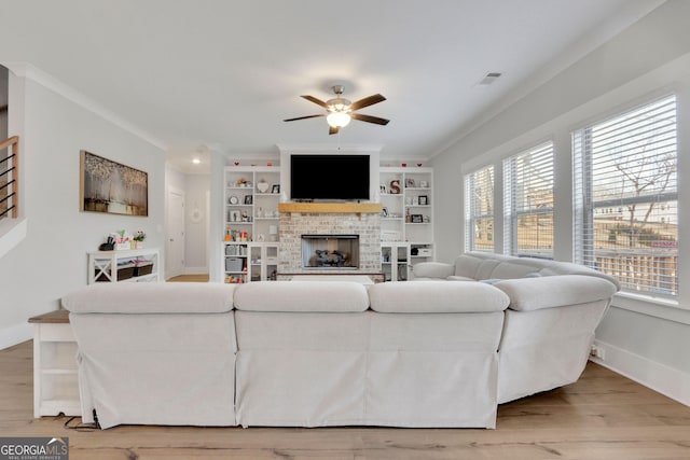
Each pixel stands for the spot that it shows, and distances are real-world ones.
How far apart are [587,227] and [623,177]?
1.68 feet

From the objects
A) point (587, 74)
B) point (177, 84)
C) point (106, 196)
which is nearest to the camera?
point (587, 74)

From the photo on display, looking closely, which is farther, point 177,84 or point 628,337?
point 177,84

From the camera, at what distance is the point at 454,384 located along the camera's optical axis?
1.67 m

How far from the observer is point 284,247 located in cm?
580

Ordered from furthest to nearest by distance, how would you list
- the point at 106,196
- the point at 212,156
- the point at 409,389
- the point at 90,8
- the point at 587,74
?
the point at 212,156, the point at 106,196, the point at 587,74, the point at 90,8, the point at 409,389

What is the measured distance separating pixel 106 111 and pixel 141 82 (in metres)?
1.20

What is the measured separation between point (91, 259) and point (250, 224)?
2845 millimetres

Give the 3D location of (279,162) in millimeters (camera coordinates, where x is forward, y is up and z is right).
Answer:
(6449, 1362, -1308)

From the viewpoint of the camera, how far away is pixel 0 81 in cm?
364

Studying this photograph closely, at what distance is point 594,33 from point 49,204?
526cm

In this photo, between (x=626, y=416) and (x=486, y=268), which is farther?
(x=486, y=268)

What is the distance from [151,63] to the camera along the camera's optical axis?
9.77 ft

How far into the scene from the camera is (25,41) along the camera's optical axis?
266cm

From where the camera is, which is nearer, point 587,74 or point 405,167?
point 587,74

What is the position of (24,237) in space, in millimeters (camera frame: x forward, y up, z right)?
(3082, -72, -3073)

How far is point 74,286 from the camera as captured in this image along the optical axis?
12.1 ft

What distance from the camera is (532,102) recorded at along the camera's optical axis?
3441 mm

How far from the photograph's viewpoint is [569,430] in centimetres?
172

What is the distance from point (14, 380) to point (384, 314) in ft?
8.64

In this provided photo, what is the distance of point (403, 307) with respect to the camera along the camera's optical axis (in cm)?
159

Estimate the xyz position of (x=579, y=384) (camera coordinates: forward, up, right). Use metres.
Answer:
(2.25, -1.08, 1.64)

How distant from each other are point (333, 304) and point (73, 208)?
376 cm
